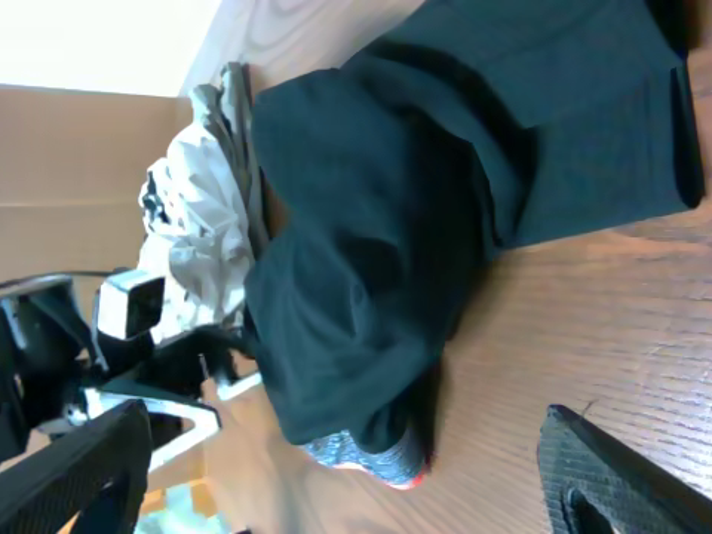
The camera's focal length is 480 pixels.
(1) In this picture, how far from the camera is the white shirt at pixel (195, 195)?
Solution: 0.484 m
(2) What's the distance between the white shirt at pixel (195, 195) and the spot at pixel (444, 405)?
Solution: 0.338 m
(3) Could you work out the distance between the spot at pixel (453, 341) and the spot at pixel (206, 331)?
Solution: 0.225 m
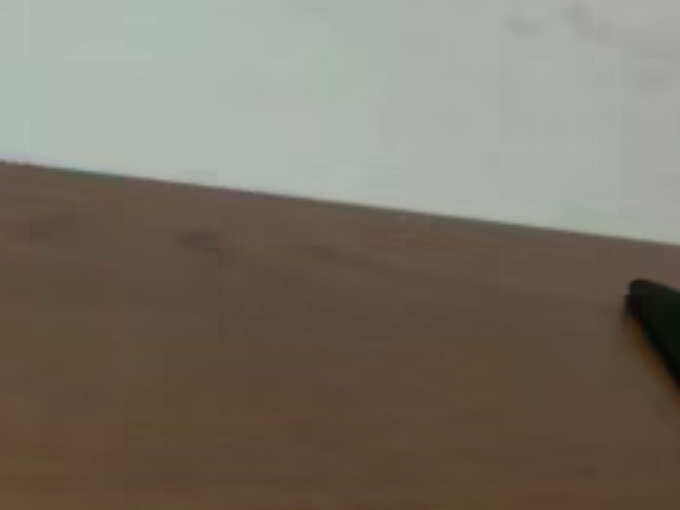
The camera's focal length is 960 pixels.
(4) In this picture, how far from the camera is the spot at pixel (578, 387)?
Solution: 0.506 m
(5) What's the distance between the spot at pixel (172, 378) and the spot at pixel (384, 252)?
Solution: 0.205 m
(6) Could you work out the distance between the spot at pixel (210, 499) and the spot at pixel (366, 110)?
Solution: 0.327 m
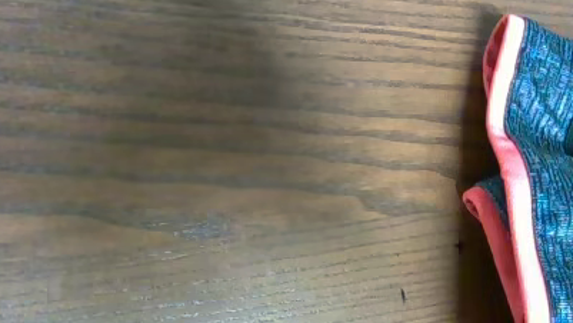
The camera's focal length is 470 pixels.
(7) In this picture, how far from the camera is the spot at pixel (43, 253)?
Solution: 0.180 m
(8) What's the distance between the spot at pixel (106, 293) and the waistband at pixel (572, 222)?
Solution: 0.188 m
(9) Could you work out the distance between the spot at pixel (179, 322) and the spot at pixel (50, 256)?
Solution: 0.052 m
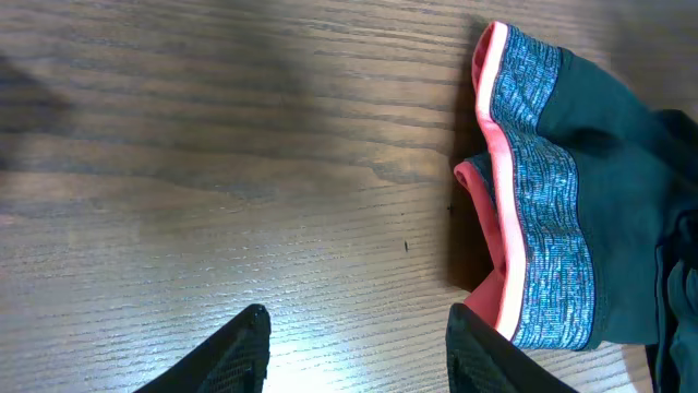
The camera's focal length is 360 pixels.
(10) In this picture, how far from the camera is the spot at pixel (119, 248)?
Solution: 0.161 m
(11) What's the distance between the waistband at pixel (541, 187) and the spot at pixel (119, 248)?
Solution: 0.203 m
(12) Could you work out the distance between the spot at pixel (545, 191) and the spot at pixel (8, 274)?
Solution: 0.246 m
